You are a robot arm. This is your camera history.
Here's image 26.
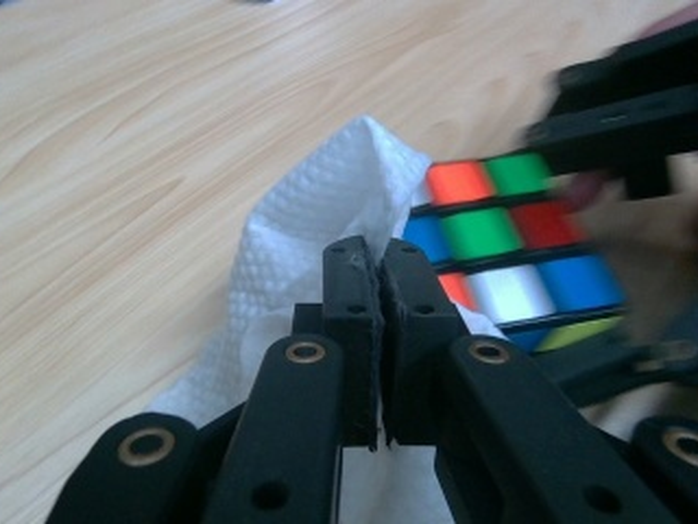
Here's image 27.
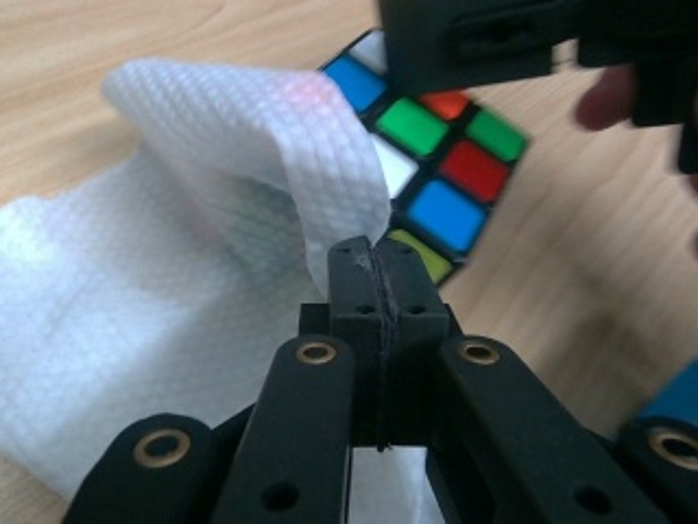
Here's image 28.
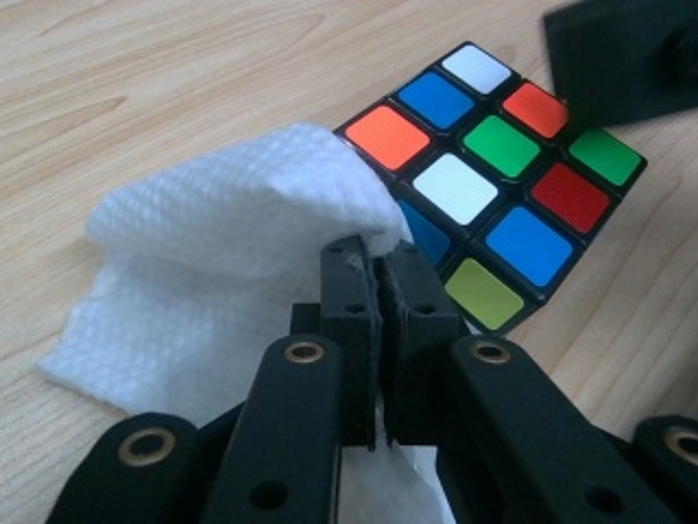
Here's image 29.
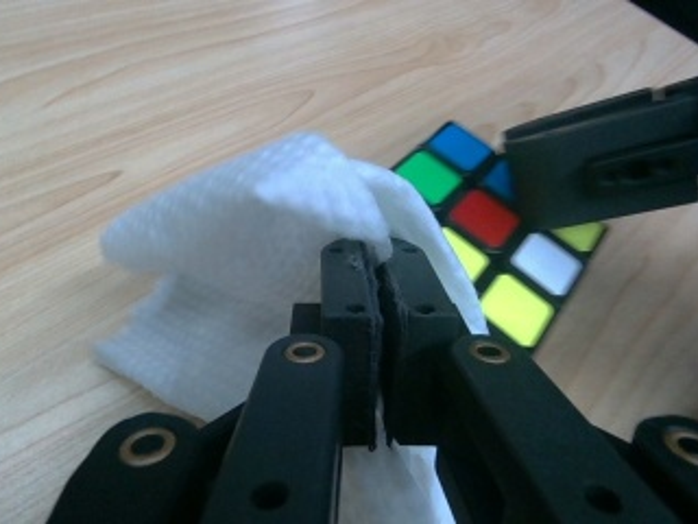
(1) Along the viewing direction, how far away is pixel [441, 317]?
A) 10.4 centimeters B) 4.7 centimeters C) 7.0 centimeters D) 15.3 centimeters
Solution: C) 7.0 centimeters
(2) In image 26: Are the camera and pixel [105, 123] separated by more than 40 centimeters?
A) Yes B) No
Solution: B) No
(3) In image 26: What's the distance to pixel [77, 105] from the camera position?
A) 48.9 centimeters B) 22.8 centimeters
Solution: B) 22.8 centimeters
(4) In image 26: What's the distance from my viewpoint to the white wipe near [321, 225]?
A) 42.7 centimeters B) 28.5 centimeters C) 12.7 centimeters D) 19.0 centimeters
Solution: C) 12.7 centimeters
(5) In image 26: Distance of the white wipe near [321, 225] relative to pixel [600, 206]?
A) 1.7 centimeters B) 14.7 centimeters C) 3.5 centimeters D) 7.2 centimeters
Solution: B) 14.7 centimeters
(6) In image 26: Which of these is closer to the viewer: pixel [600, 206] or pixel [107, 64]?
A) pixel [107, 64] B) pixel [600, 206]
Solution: B) pixel [600, 206]
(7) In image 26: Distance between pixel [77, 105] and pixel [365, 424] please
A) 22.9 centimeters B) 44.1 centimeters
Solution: A) 22.9 centimeters
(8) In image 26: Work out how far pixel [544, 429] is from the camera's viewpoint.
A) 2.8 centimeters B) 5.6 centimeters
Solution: B) 5.6 centimeters
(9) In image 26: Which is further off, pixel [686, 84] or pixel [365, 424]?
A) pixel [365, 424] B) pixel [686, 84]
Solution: B) pixel [686, 84]
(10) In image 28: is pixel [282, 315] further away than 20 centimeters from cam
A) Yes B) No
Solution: B) No
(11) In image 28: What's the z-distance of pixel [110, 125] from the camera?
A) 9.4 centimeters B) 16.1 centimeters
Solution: B) 16.1 centimeters
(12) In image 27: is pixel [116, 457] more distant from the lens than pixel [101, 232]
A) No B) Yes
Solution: A) No
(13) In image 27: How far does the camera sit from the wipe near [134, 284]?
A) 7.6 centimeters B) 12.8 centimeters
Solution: B) 12.8 centimeters
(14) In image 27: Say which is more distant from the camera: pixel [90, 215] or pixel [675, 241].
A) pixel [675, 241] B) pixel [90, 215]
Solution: A) pixel [675, 241]
